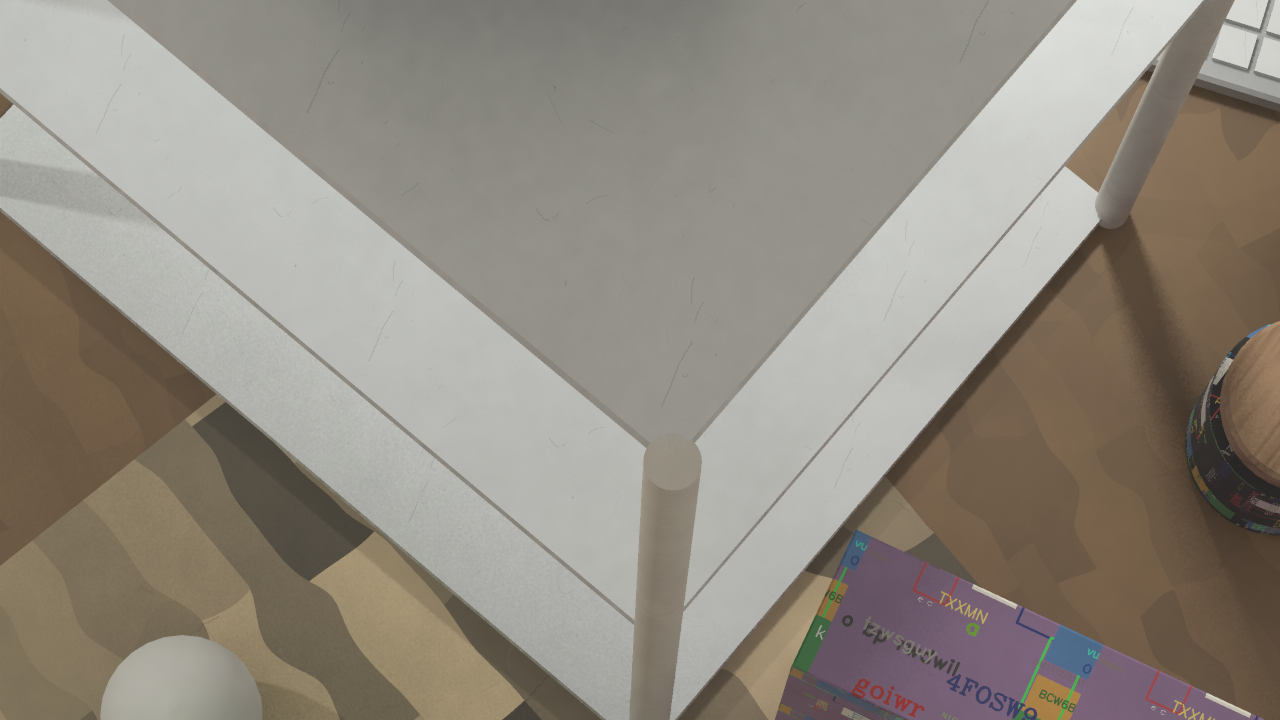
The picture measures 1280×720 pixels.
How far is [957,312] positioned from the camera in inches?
67.75

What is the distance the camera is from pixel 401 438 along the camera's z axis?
170.6cm

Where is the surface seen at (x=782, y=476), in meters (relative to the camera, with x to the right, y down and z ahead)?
(0.050, 0.041, 1.394)

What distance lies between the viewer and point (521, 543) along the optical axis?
1.696 m

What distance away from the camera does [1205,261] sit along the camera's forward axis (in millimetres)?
1739

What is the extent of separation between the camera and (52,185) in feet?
5.675

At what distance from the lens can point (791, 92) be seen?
1108mm

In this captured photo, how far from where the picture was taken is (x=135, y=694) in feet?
5.341

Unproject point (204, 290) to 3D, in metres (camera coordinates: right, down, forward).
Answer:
(-0.187, -0.030, 1.720)

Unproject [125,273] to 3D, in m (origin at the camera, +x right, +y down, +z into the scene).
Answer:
(-0.221, -0.037, 1.721)

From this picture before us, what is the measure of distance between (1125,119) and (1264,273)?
91mm

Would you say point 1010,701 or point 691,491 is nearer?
point 691,491

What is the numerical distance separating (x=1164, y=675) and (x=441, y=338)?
0.924 feet

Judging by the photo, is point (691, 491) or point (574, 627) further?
point (574, 627)

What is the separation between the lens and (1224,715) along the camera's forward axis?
1411mm

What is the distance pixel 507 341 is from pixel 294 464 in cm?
33.0

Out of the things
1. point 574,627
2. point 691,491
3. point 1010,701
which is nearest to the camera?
point 691,491

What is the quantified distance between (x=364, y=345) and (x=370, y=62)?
1.000ft

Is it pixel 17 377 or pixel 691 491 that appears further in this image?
pixel 17 377

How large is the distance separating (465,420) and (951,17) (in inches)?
13.40

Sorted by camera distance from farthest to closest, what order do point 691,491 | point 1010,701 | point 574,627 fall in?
point 574,627 → point 1010,701 → point 691,491

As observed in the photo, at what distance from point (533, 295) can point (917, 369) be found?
2.095 ft

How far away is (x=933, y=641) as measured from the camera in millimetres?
1416
